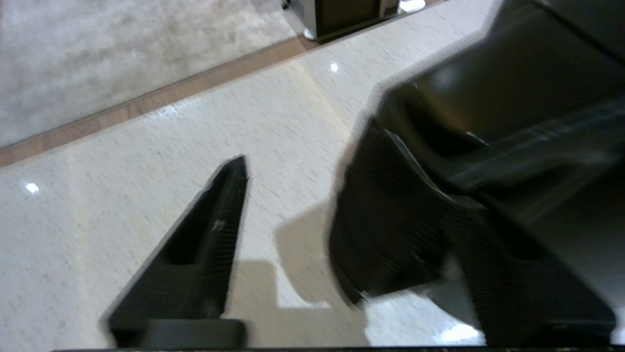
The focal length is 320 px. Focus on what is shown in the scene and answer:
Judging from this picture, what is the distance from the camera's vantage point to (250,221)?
0.783 feet

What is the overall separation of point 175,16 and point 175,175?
201.4 centimetres

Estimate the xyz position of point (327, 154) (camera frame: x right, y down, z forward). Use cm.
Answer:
(1.2, -2.1, 26.4)

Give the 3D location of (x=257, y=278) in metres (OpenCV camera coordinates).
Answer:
(-0.038, 0.068, 0.216)

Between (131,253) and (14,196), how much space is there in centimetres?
12.5

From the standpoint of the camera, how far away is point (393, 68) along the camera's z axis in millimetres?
306

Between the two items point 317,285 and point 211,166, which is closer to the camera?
point 317,285

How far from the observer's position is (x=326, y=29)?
1595 millimetres

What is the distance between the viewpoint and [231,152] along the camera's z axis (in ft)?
0.904

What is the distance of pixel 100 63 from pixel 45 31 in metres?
0.535

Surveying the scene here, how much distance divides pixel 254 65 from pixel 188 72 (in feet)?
1.145

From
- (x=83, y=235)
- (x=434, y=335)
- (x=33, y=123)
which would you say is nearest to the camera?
(x=434, y=335)

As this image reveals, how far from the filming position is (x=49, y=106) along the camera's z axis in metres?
1.565

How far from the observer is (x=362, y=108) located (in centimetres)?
28.5

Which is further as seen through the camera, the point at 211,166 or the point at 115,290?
the point at 211,166

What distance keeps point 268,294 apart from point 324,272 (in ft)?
0.133

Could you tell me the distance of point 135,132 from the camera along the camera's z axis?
0.977 ft

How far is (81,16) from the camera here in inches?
76.26

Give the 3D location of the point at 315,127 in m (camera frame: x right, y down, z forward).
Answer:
(0.003, -0.046, 0.279)

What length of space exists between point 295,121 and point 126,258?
0.568 ft

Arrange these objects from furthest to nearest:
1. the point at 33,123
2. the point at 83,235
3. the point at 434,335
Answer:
the point at 33,123, the point at 83,235, the point at 434,335

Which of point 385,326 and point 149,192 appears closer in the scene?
point 385,326

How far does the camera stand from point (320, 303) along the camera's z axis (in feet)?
0.676
